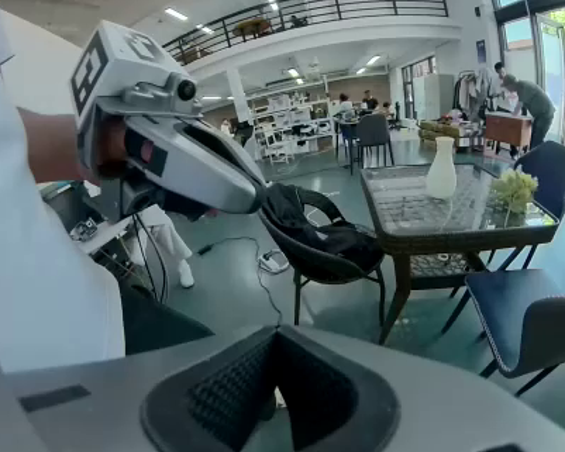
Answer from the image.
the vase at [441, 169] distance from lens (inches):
24
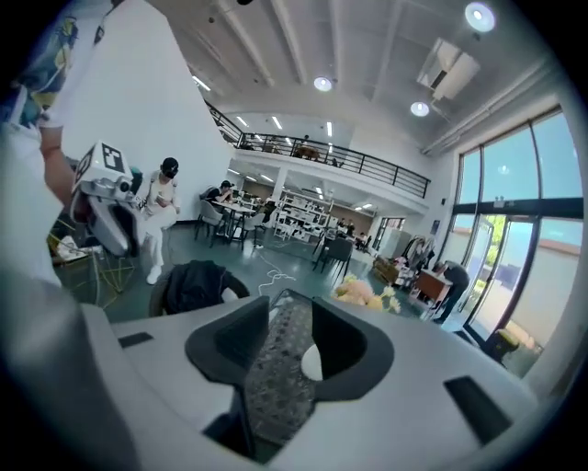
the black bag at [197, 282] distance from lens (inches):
23
